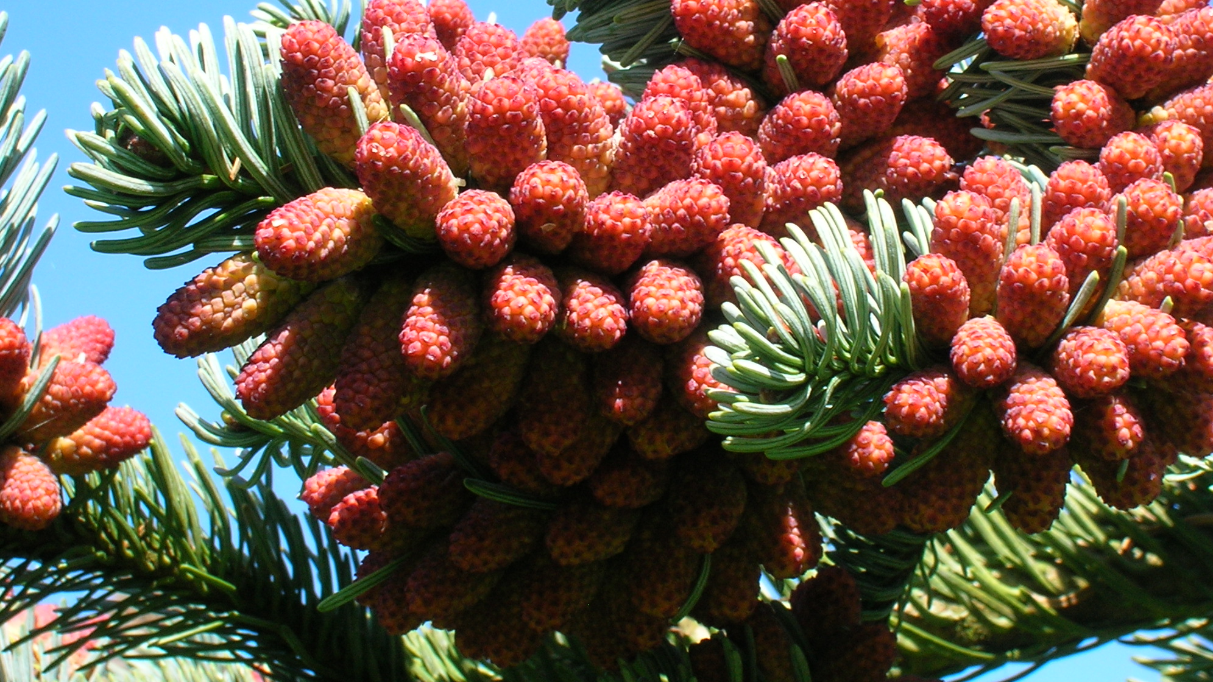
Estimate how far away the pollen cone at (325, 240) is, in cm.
45.0
